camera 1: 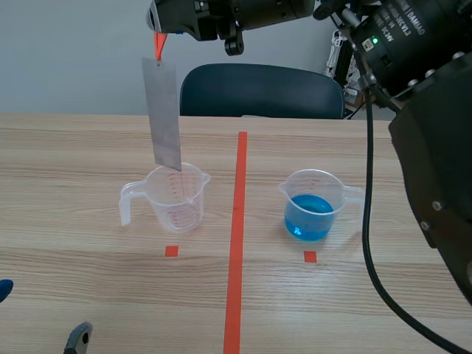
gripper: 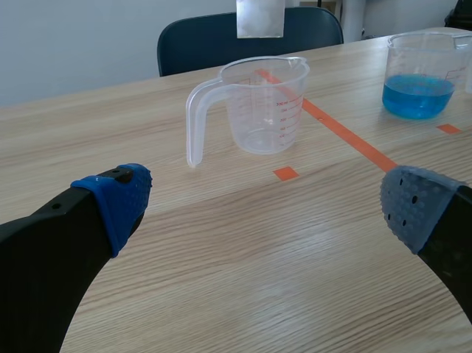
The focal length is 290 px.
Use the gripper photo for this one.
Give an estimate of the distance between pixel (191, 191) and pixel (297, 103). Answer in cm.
13.9 cm
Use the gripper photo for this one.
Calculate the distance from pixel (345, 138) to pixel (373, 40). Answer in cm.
47.9 cm
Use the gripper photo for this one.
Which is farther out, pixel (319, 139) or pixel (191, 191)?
Pixel (319, 139)
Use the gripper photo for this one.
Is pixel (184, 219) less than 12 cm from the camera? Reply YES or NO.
NO
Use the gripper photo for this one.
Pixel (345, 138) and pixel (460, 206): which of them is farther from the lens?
Pixel (345, 138)
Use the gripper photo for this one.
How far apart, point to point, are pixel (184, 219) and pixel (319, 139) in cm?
19.1 cm
